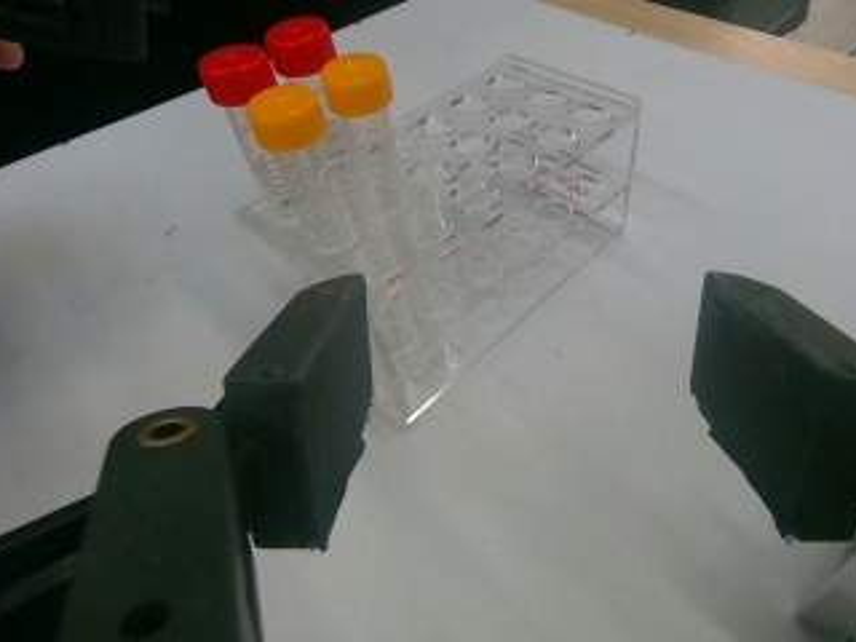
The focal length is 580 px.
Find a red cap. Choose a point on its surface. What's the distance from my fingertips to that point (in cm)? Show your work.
Where the fingertips would meet: at (537, 355), depth ≈ 11.2 cm
Red cap: at (234, 68), depth ≈ 17.0 cm
Ahead = object depth - fingertip depth = 17.0 - 11.2 = 5.8 cm
Right of the fingertips ≈ -8.5 cm
Down from the fingertips ≈ -8.1 cm
Total distance = √(ahead² + right² + down²) = √(5.8² + (-8.5)² + (-8.1)²) = 13.1 cm
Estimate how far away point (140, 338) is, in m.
0.28
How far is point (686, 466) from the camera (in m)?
0.21
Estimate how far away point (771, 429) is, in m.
0.08
